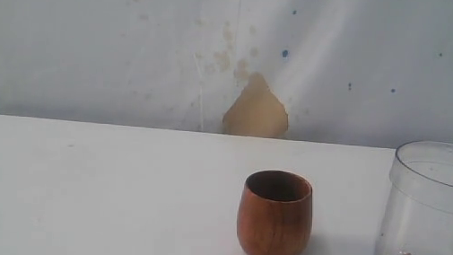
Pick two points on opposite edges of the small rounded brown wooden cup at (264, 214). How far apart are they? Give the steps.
Real size: about 7.1 cm
Opposite edges: (239, 210), (311, 223)
Size in the image = sqrt((311 - 239)^2 + (223 - 210)^2) = 73 px
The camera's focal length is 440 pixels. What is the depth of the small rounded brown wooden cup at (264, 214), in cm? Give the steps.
Depth = focal length * real size / size in the image = 440 * 7.1 / 73 = 42.8 cm
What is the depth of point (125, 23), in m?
0.70
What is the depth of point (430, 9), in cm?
67.7
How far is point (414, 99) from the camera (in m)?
0.74
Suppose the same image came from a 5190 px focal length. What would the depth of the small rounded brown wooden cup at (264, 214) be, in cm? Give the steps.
Depth = focal length * real size / size in the image = 5190 * 7.1 / 73 = 504.8 cm
